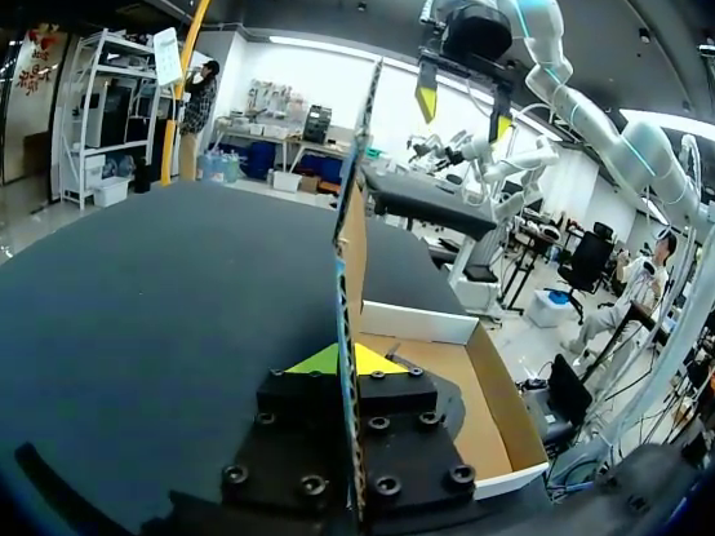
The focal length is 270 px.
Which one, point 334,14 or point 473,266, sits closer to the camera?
point 473,266

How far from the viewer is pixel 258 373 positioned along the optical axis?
0.20 m

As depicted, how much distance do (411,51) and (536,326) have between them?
4.39 metres

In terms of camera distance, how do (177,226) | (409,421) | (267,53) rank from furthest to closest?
(267,53) > (177,226) > (409,421)

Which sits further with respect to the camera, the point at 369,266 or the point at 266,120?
the point at 266,120

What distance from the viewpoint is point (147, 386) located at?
0.15 meters

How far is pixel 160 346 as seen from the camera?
184mm

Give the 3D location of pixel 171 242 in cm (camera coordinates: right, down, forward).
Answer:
(-27.7, -3.3, 33.7)

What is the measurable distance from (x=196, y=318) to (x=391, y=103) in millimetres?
4908

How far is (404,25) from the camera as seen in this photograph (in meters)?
3.11

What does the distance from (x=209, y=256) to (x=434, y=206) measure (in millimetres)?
1165

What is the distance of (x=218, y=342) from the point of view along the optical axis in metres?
0.22

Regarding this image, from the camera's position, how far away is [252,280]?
318 millimetres

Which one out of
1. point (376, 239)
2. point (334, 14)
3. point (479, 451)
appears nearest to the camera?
point (479, 451)

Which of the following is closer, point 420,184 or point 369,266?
point 369,266

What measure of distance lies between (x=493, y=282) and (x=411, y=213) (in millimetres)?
929

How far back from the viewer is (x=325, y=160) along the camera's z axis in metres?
4.18

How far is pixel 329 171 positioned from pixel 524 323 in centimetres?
359.1

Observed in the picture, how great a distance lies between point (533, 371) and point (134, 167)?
435.4 centimetres

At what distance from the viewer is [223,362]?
20.0 centimetres

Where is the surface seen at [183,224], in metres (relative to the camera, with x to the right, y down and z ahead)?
(-0.301, -0.071, 0.400)

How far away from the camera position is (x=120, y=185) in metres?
1.93

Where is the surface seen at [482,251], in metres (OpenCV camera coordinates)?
(0.928, -0.112, 1.882)
